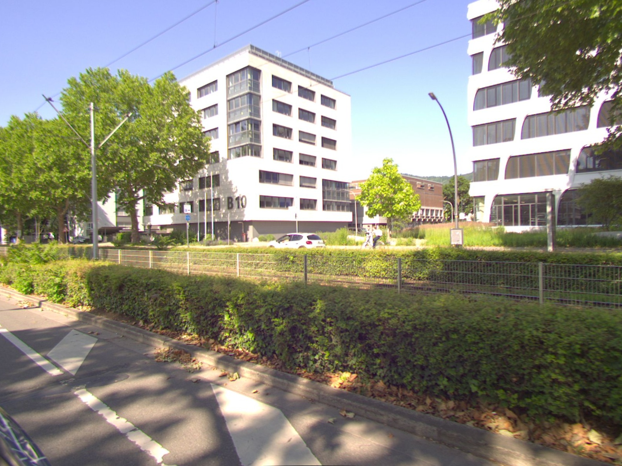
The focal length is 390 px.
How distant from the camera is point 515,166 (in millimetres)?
36716

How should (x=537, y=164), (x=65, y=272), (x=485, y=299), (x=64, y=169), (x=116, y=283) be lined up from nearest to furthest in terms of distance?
(x=116, y=283) → (x=485, y=299) → (x=65, y=272) → (x=537, y=164) → (x=64, y=169)

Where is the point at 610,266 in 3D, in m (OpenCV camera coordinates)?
(6.63, 0.72, 8.52)

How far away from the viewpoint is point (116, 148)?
3962 cm

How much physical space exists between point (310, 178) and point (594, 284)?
52538 mm

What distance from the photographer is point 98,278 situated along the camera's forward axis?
7.37 meters

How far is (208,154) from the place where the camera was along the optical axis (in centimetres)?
4702

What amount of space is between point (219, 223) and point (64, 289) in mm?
47626

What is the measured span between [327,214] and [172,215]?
2513cm

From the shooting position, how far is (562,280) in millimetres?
8661

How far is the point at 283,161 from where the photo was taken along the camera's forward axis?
2172 inches

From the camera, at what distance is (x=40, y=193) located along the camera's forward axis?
55.8m

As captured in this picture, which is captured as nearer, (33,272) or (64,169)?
(33,272)

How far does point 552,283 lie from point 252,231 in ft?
146

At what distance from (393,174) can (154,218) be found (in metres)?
48.4

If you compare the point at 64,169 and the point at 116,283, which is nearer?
the point at 116,283

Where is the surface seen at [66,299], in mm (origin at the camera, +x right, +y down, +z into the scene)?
(-5464, 1450, 8719)

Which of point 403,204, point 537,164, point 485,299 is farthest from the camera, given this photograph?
point 537,164

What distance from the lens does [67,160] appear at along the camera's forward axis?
39523 millimetres

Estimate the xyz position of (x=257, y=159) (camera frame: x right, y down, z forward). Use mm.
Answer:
(-7086, -9392, 51139)

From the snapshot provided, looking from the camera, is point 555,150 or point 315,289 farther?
point 555,150

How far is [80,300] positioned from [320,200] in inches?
2099

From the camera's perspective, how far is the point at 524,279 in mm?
9165
